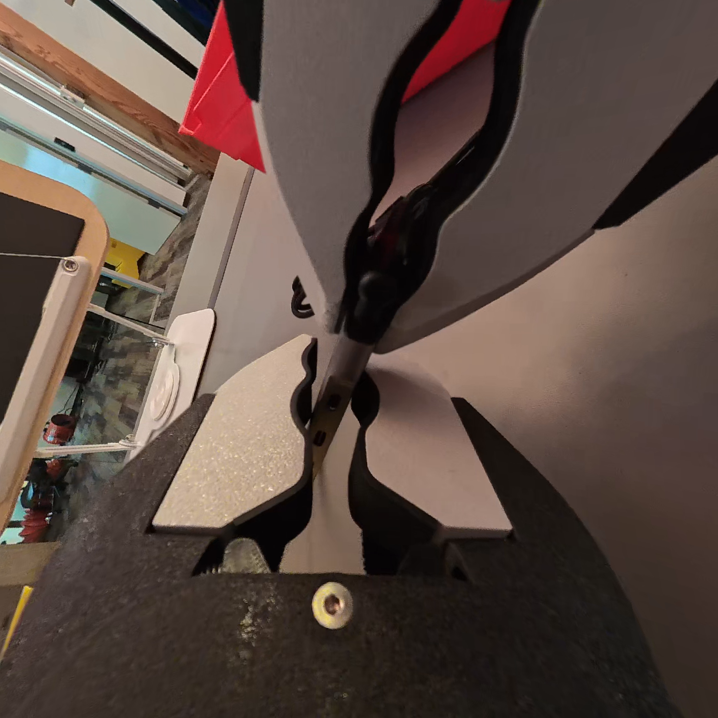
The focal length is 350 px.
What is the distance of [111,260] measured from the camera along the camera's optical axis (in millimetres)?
4750

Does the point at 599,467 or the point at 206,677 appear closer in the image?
the point at 206,677

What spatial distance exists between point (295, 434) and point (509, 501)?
47 millimetres

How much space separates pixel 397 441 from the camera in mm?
82

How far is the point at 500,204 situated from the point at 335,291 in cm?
3.7

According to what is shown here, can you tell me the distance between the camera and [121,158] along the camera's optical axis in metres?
3.36

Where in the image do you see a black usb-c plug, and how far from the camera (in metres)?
[367, 300], 0.071 metres

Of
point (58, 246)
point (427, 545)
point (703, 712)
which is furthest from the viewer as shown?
point (58, 246)

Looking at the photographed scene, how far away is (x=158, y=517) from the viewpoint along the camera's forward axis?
6.2cm

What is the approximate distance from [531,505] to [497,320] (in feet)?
0.35

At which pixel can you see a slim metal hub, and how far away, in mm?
(334,403), 101 mm

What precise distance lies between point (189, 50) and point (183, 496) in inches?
241.40

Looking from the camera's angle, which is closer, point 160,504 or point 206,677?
point 206,677

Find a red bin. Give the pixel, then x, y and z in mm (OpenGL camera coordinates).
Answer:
(223, 114), at (-108, 193, -273)

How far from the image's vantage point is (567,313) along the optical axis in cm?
14.2

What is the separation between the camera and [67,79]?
2.08m

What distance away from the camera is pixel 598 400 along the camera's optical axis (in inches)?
5.04

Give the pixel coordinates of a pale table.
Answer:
(553, 394)

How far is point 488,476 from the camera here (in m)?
0.07

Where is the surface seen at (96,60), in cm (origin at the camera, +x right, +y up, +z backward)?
(-285.2, 322.9, -364.3)

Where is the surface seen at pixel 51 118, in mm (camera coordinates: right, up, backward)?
(-2742, 2142, -2971)
